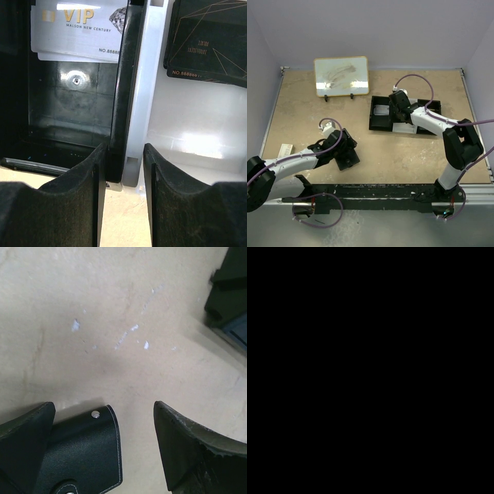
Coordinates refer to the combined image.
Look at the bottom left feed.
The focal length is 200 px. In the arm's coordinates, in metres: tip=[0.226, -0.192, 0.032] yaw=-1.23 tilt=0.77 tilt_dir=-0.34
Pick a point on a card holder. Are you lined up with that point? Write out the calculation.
Card holder: at (83, 453)
Spot straight below the gripper: (88, 395)
Offset right in the image ≈ -0.016 m
Offset up in the image ≈ -0.034 m
Image right, in the arm's axes = (cos(yaw), sin(yaw)) = (cos(-1.23), sin(-1.23)) = (0.334, -0.942)
Image up, in the arm's axes = (-sin(yaw), cos(yaw)) = (0.942, 0.334)
Move = offset right × image right + offset up × image up = -0.016 × (0.334, -0.942) + (-0.034) × (0.942, 0.334) = (-0.037, 0.004) m
Goal = tip + move = (0.226, -0.192) + (-0.037, 0.004) = (0.189, -0.188) m
Distance to move = √((-0.037)² + 0.004²) = 0.037 m
Lined up (within 0.02 m)? 0.037 ≥ 0.02, so no
